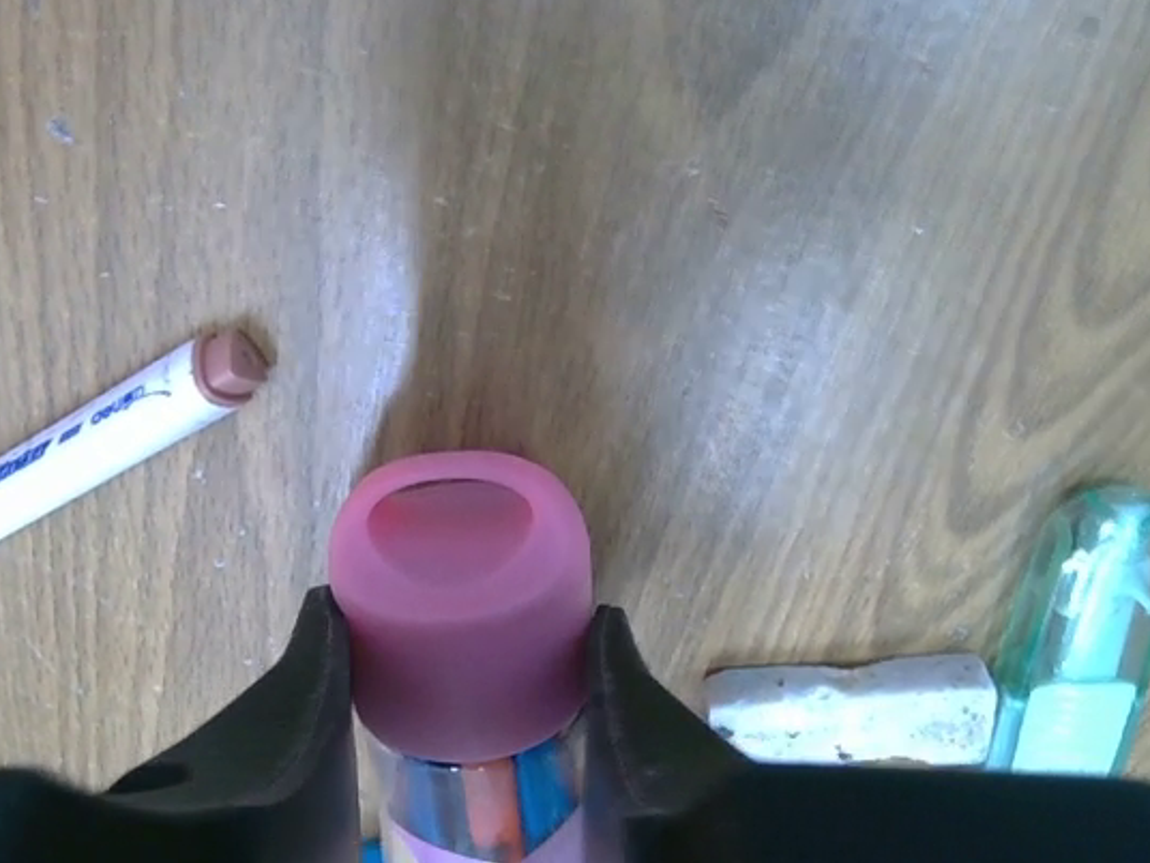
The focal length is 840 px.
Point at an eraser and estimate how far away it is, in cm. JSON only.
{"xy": [854, 709], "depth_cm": 16.2}
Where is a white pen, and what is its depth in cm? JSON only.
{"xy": [50, 466], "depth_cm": 14.6}
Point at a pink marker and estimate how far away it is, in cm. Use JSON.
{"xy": [460, 584], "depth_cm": 11.9}
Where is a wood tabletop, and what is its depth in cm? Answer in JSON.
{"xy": [801, 241], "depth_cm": 12.8}
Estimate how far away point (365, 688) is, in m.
0.100
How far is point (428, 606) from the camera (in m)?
0.117
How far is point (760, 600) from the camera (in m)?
0.164
